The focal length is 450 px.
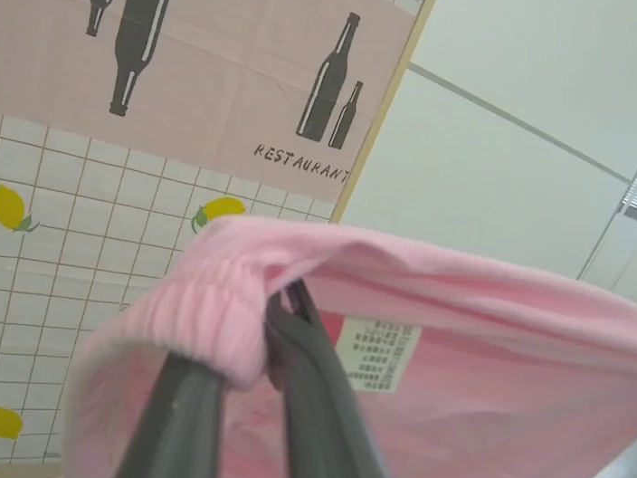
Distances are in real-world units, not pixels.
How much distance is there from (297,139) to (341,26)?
16.6cm

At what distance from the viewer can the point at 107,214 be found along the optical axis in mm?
553

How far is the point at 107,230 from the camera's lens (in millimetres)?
562

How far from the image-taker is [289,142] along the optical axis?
660 millimetres

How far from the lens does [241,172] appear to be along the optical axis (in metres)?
0.635

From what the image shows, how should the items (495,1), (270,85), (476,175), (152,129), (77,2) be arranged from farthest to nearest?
(476,175)
(495,1)
(270,85)
(152,129)
(77,2)

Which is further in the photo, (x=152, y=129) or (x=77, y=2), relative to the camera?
(x=152, y=129)

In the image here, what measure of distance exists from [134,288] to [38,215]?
6.81 inches

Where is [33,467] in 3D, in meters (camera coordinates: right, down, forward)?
(-0.462, 0.378, 0.655)

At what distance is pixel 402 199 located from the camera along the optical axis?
3.513 ft

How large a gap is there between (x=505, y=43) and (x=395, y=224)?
0.436 metres

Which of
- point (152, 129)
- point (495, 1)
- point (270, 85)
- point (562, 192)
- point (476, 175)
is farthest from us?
point (562, 192)

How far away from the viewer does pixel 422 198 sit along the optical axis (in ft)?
3.626

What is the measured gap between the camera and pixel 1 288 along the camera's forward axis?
516 mm

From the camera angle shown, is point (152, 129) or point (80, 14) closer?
point (80, 14)

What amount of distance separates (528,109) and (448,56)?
0.320 meters

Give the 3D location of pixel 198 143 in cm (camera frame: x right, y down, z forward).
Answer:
(-16.2, -13.1, 58.4)

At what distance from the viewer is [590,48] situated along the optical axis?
1051mm

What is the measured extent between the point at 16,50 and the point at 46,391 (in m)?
0.486

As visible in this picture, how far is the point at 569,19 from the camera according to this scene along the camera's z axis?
100.7cm

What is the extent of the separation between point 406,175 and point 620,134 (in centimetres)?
58.3

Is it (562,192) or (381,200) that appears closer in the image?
(381,200)

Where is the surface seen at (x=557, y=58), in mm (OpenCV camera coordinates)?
(517, -398, 1061)
